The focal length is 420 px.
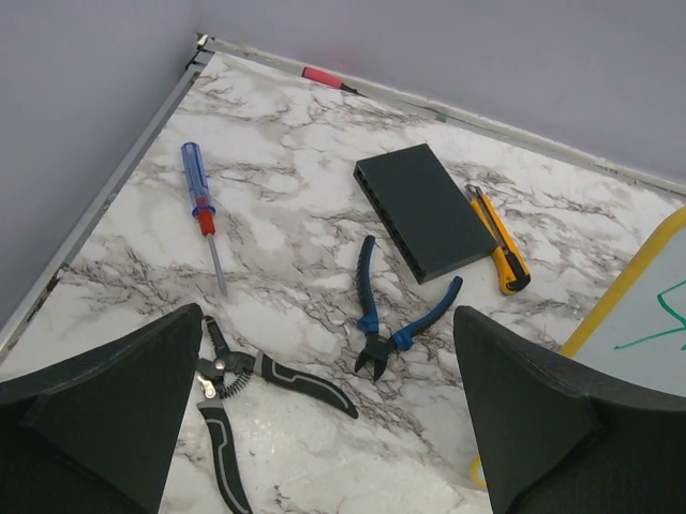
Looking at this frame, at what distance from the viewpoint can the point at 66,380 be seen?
0.265 ft

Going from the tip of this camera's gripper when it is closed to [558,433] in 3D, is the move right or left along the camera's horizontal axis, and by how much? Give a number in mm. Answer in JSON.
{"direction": "right", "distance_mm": 46}

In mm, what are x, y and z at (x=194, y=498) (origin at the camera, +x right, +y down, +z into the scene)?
(-118, 183, 322)

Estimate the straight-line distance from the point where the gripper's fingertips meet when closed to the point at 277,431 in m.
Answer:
0.247

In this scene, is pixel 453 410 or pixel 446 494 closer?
pixel 446 494

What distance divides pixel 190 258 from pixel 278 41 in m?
0.359

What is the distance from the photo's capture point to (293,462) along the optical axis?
34.7 cm

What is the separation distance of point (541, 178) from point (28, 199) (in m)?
0.586

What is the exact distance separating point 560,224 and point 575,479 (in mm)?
518

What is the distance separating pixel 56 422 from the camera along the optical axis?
0.073 m

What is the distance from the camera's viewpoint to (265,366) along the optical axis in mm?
372

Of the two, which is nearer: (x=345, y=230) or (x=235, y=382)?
(x=235, y=382)

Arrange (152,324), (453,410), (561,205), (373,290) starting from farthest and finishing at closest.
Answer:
(561,205), (373,290), (453,410), (152,324)

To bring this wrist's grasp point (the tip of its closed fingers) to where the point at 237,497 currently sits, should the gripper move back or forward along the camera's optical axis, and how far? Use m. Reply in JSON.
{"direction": "forward", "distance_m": 0.172}

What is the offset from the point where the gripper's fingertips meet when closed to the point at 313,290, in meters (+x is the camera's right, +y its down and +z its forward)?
(-0.027, 0.010, 0.275)

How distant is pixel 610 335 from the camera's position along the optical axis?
234 millimetres

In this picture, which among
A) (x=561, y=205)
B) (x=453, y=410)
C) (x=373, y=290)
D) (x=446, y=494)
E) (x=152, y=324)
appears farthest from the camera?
(x=561, y=205)

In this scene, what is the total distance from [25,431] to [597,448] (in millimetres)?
91

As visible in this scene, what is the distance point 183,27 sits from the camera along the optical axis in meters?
0.564

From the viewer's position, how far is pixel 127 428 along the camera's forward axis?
97mm

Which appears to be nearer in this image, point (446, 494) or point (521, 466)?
point (521, 466)

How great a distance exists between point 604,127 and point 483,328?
60.0 centimetres

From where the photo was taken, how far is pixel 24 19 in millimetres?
326

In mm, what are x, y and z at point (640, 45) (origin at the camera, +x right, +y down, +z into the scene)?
(342, -252, 484)

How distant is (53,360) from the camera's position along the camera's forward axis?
0.351 metres

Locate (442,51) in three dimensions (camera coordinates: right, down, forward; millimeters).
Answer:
(126, -277, 548)

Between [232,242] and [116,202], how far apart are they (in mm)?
127
